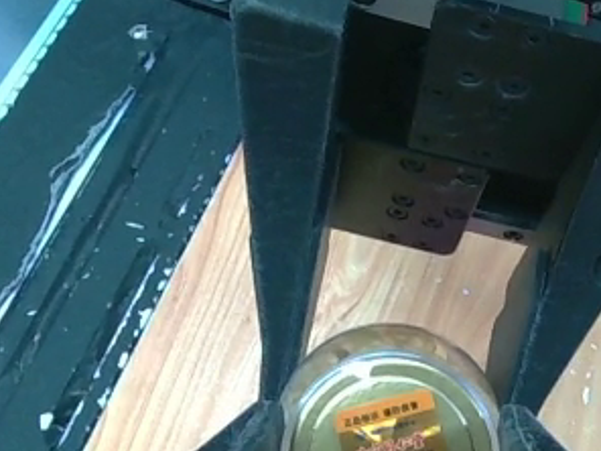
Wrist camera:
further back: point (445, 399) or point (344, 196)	point (344, 196)
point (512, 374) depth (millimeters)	180
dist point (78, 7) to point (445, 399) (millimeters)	404
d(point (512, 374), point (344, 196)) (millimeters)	70
